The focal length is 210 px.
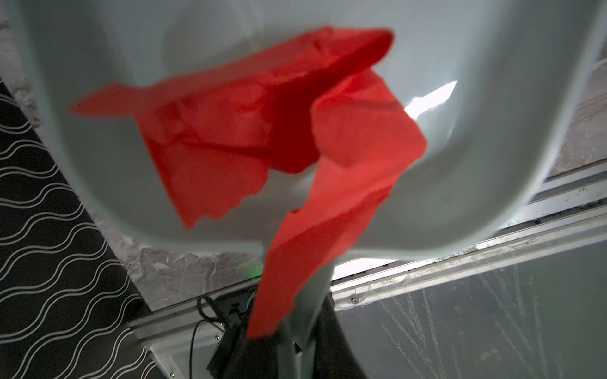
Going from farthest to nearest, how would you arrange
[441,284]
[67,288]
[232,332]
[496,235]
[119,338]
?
[119,338], [67,288], [441,284], [496,235], [232,332]

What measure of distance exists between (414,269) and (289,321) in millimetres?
292

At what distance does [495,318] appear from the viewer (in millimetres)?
290

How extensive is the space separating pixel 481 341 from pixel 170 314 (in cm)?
50.7

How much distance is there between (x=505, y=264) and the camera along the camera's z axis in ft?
0.889

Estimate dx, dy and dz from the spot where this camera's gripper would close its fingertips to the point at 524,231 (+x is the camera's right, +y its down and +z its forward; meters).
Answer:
(0.279, 0.010, 0.167)

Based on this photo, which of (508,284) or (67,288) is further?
(67,288)

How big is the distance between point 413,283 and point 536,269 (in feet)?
0.469

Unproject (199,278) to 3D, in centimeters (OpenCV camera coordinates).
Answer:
(-17.1, 15.9, 36.4)

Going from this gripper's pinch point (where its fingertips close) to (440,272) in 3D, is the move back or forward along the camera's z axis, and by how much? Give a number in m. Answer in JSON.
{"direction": "forward", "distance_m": 0.193}

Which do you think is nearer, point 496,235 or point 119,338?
point 496,235

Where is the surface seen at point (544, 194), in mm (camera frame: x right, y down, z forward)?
(287, 17, 248)

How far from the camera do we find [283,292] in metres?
0.068

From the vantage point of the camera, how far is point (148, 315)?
1.331ft

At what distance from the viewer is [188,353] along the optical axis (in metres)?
0.409

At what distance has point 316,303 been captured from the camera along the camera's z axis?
0.222ft

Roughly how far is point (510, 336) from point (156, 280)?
1.818 ft

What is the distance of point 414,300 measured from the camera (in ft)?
0.995

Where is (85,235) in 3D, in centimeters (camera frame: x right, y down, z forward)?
(-40.8, 10.2, 40.5)

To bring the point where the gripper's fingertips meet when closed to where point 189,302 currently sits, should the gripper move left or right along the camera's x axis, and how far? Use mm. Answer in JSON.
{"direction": "left", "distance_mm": 195}

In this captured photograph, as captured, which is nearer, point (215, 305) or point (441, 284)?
point (441, 284)

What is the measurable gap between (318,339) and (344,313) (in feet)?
1.031

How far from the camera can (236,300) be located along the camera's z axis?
0.355 m

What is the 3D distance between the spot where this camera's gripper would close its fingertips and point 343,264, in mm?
236

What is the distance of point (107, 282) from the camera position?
1.349 feet

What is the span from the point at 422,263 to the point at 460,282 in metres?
0.054

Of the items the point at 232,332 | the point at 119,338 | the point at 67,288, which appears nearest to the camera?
the point at 232,332
